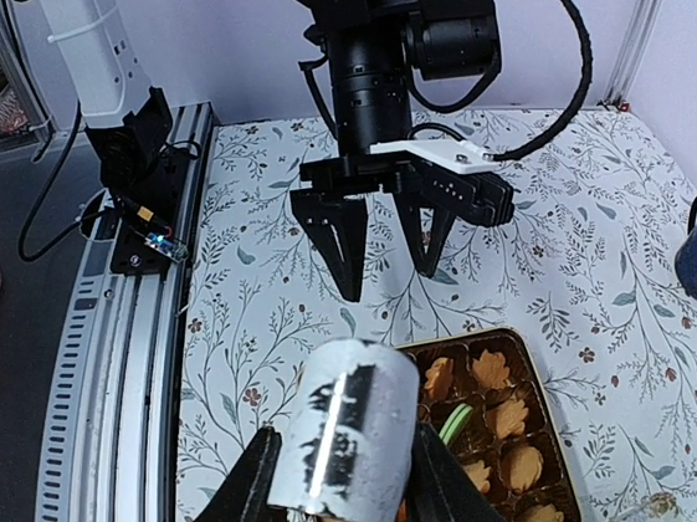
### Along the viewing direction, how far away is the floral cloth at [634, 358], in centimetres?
33.7 centimetres.

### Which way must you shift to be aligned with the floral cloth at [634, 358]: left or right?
Right.

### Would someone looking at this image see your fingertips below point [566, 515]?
No.

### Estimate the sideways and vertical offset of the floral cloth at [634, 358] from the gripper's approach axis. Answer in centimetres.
Right 29.3 centimetres and down 17.5 centimetres.

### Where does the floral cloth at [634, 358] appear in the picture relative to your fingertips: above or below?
Above.

